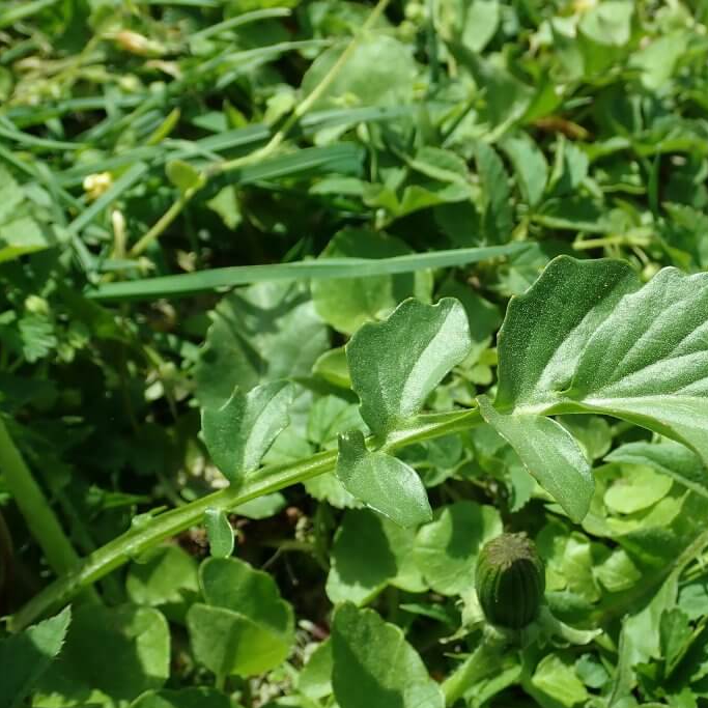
Given the green stem located at <223, 501> and the green grass blade located at <293, 272>, return the one farther from the camera.
Answer: The green grass blade
What's the depth of the winter cress leaf located at <702, 368> in this frame? Use cm.
Answer: Approx. 21.3 cm
The length of the green stem located at <223, 501> is what? Use cm.
Answer: Approx. 7.2 cm
I'd like the real length of the green grass blade located at <293, 272>, please. Use cm.
Answer: Approx. 7.5 cm
